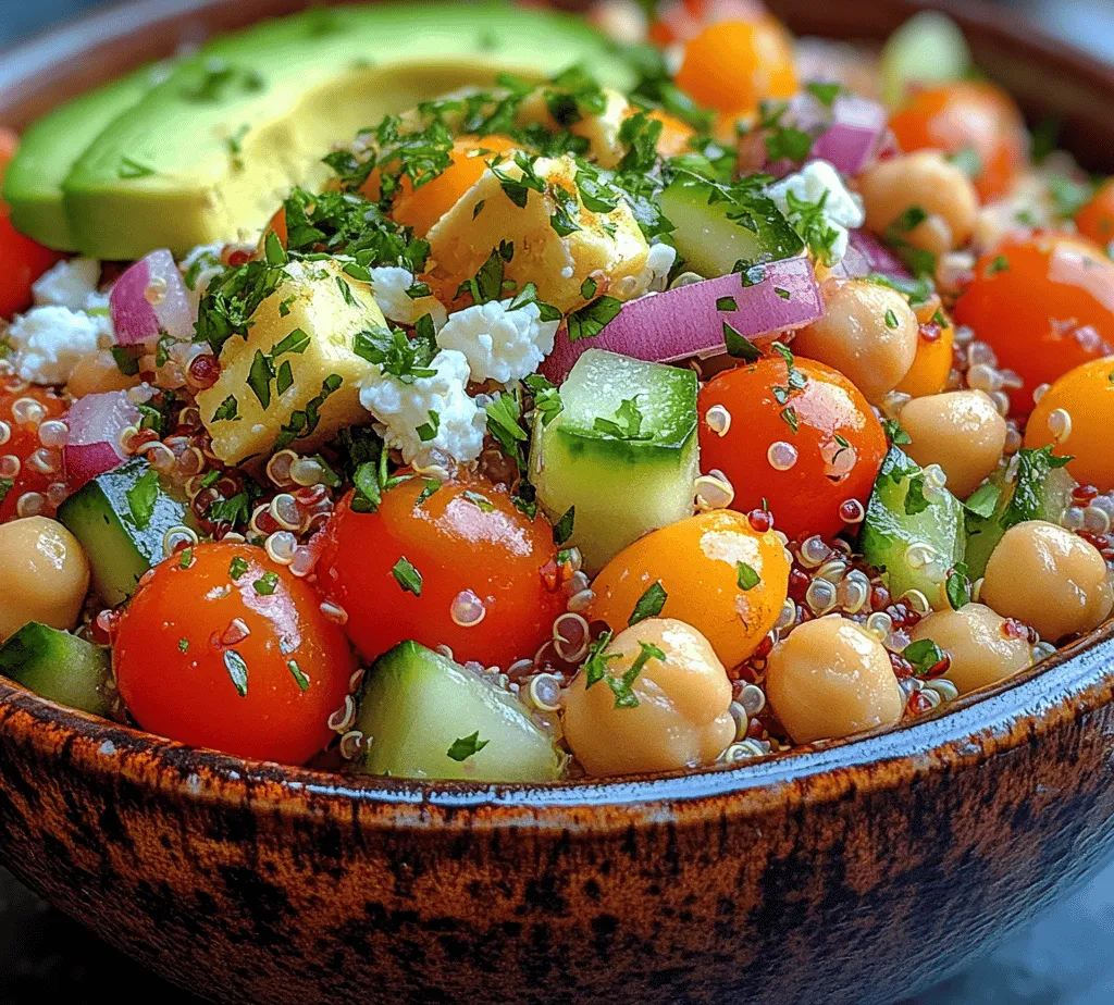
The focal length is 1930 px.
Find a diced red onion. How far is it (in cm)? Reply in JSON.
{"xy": [702, 319], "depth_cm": 19.4}
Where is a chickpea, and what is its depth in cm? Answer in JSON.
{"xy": [660, 706], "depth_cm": 16.8}
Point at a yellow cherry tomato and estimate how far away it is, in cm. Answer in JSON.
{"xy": [701, 581], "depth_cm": 17.8}
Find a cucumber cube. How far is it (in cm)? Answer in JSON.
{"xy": [617, 451], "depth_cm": 17.9}
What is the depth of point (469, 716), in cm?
17.4
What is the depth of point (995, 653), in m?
0.18
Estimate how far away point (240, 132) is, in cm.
24.2
